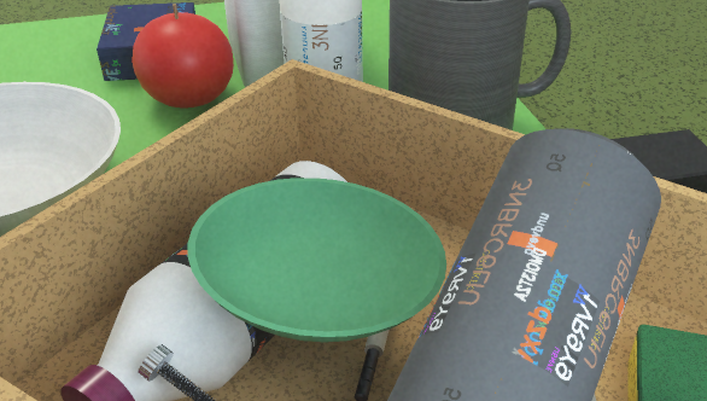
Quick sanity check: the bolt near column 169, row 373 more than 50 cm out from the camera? no
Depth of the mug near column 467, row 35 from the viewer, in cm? around 46 cm
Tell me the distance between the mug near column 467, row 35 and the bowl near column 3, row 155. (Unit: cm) around 31 cm
